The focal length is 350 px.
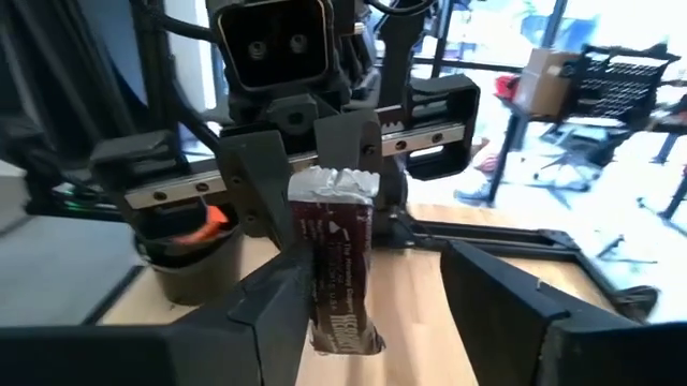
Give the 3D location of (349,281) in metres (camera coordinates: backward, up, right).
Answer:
(-0.112, -0.028, 0.000)

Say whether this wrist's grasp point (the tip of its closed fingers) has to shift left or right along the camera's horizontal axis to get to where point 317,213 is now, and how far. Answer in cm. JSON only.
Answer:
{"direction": "left", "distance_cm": 2.0}

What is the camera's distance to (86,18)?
2217mm

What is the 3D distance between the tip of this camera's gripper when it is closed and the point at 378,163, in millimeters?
70

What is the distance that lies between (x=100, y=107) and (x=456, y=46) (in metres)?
3.22

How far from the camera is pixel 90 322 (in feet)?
1.44

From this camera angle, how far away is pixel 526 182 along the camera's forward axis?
3253mm

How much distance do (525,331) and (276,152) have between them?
0.12m

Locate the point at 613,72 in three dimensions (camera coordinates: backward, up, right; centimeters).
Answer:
(-192.2, 67.8, 146.3)

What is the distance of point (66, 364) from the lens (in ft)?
0.12

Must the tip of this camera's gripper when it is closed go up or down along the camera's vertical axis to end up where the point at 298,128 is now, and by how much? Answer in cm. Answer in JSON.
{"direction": "up", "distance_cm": 5.1}

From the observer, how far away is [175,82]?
529 mm

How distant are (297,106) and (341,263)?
0.09 meters

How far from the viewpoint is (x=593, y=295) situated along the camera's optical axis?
563 millimetres

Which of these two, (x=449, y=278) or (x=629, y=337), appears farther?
(x=449, y=278)

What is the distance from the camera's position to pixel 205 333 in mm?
42

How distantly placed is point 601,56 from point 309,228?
7.796 feet

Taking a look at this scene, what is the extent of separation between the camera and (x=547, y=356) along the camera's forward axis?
58 millimetres

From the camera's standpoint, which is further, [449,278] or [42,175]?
[42,175]

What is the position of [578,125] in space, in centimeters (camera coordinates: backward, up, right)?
(-215.4, 42.3, 141.6)

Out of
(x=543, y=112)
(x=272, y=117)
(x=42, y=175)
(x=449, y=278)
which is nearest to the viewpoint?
(x=449, y=278)

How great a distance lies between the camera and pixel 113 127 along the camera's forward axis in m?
2.53

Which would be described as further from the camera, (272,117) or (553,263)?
(553,263)

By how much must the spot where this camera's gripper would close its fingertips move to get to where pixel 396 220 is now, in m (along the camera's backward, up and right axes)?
(-0.538, -0.031, 0.074)

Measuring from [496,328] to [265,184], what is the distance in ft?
0.35

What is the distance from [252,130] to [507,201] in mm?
3036

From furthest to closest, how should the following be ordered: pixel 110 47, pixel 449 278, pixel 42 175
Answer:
pixel 110 47 → pixel 42 175 → pixel 449 278
